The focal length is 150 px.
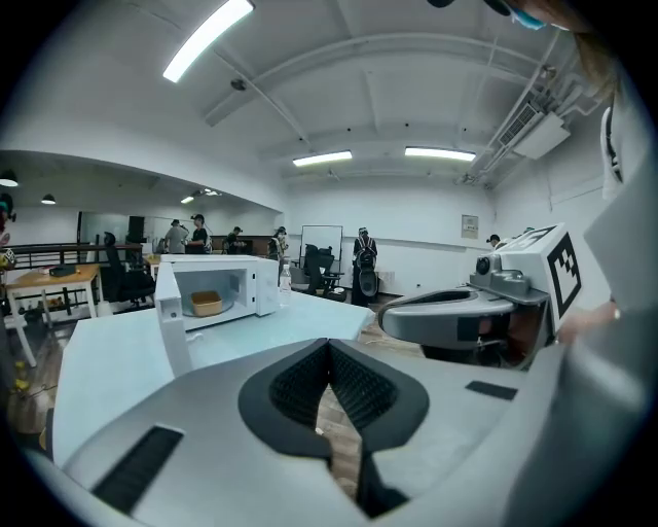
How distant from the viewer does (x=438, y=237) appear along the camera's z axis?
3.110m

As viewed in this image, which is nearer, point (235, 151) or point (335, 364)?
point (335, 364)

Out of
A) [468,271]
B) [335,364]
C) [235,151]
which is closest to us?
[335,364]

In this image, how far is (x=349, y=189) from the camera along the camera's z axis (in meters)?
3.686

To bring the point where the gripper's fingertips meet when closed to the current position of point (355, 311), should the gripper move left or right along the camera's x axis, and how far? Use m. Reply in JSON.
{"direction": "right", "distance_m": 0.141}

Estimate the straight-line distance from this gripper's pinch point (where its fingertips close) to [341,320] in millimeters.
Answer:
649

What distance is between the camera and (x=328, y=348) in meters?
0.100

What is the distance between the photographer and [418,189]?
3154 mm

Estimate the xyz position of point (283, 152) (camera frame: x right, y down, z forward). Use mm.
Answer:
(-1026, -2518, 3016)

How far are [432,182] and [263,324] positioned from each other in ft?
13.917

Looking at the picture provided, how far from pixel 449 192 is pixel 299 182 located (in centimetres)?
390.8

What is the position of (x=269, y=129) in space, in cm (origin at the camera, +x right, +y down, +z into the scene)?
(-114.4, -263.0, 236.7)

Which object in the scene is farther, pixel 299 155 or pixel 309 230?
pixel 309 230

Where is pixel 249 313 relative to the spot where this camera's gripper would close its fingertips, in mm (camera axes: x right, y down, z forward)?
(-351, 161, 505)

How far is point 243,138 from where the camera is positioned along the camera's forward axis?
253.5 centimetres

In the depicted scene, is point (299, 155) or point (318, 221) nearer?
point (299, 155)

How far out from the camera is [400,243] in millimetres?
3430

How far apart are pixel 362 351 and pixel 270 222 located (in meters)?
4.783

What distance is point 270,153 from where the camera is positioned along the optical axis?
3.106 m

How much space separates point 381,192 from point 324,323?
3640mm

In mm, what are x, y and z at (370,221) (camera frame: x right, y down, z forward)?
(1006, -1010, 3588)

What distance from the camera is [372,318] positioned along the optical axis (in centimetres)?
90.0

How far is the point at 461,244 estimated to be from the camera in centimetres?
294.4

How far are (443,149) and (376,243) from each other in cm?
233.5

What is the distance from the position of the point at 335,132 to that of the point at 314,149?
0.568 metres

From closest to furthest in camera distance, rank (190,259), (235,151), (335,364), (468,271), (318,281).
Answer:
1. (335,364)
2. (190,259)
3. (318,281)
4. (235,151)
5. (468,271)

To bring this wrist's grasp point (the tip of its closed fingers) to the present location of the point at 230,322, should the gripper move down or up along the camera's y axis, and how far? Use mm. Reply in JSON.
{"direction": "down", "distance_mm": 184}
